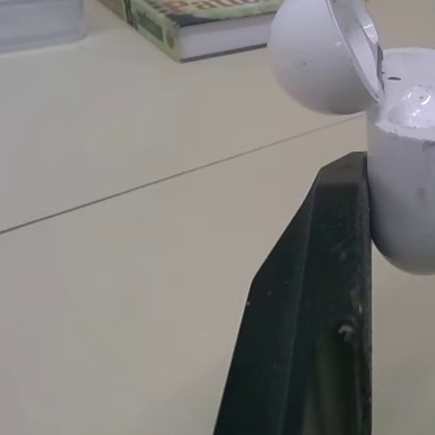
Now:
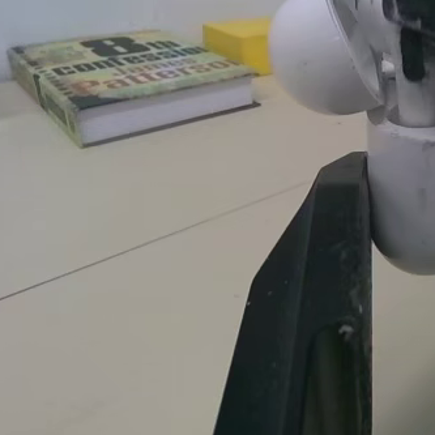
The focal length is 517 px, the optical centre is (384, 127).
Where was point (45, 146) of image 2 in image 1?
[140, 60]
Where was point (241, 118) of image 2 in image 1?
hidden
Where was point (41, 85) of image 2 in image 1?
[132, 2]
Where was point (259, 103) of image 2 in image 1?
hidden
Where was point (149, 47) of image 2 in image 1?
out of view
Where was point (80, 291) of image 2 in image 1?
[198, 188]
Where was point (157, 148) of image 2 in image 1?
[243, 67]
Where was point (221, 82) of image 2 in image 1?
hidden
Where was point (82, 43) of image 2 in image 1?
out of view
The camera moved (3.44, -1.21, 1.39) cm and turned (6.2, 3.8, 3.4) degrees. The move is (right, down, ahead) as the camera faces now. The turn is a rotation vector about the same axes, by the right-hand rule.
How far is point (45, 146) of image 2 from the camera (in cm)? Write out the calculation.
Match in image 1: (140, 60)
Lens distortion: too large to triangulate
Estimated depth ~ 40.0 cm
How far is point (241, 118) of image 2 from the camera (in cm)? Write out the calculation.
Match in image 1: hidden, so can't triangulate
Estimated depth ~ 47.9 cm
